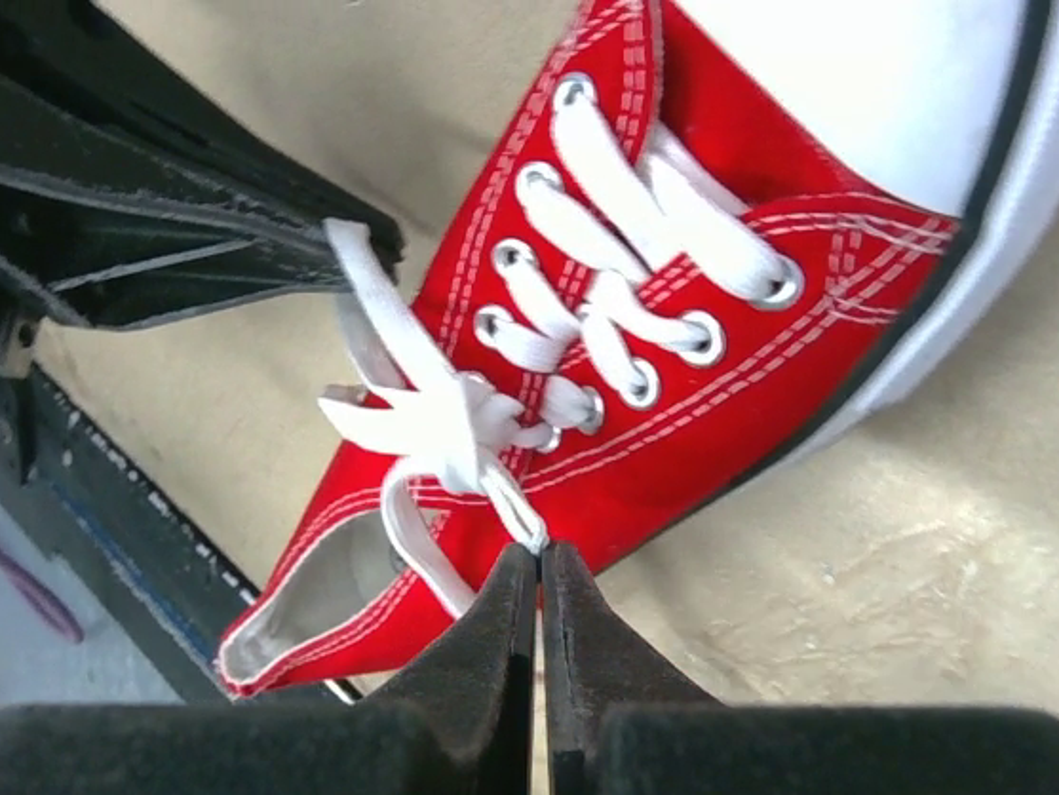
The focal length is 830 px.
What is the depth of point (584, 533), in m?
0.175
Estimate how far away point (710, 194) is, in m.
0.136
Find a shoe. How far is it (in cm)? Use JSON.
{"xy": [765, 198], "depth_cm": 13.2}
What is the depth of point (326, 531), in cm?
20.8
